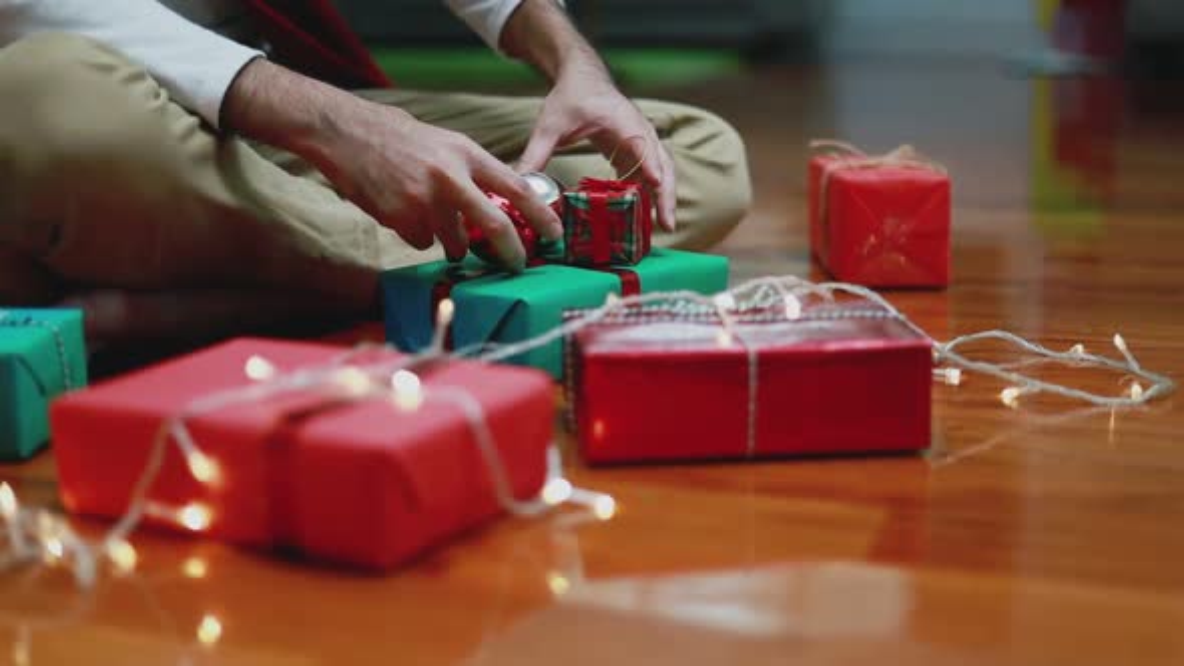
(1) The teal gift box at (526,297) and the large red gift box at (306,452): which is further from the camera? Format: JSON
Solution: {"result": "teal gift box"}
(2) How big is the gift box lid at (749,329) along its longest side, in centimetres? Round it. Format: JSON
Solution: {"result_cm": 22}
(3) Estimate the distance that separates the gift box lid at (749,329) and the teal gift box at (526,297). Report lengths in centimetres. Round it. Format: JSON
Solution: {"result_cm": 19}
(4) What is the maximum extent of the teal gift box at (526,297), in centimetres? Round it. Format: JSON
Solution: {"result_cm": 24}
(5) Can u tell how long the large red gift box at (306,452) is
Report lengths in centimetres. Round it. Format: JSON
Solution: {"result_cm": 27}
